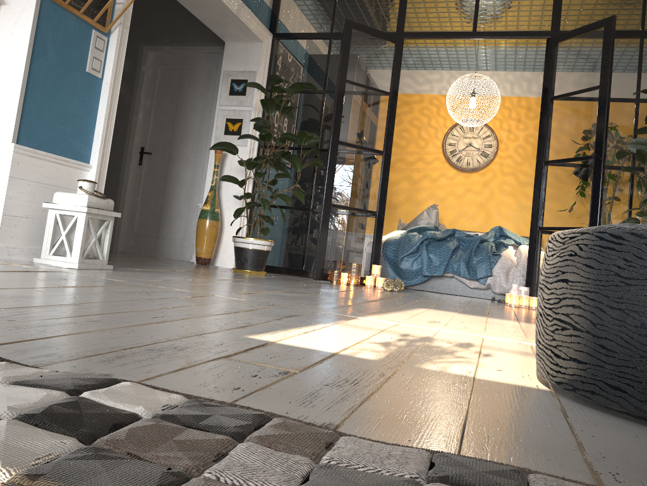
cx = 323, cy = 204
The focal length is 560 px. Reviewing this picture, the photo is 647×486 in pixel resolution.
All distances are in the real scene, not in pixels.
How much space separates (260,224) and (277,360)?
3.85 meters

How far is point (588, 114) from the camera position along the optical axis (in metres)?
4.38

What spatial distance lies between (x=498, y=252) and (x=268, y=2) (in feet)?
10.9

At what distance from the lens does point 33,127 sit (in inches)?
117

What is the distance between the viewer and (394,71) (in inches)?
204

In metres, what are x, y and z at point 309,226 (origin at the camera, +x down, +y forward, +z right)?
(0.20, 5.28, -0.13)

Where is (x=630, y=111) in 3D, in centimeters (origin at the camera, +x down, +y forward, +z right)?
(-77, 459, 252)

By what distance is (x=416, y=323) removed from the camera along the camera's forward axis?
2213mm

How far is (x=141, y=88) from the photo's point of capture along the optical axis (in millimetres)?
6207

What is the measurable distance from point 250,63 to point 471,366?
4.66 m

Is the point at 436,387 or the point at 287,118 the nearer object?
the point at 436,387

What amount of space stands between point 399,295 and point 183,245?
107 inches

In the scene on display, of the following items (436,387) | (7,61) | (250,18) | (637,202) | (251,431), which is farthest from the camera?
(250,18)

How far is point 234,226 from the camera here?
535 cm

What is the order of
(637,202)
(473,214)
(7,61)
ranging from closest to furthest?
(7,61) < (637,202) < (473,214)

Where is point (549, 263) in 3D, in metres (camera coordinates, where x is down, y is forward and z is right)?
(0.13, 1.19, 0.48)

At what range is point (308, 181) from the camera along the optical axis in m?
5.35

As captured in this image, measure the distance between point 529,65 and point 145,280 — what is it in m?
6.13

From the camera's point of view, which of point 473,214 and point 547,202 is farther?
point 473,214

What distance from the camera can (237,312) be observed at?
6.09 feet

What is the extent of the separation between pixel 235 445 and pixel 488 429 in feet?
1.35

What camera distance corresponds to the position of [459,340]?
71.6 inches

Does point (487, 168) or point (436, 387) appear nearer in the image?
point (436, 387)
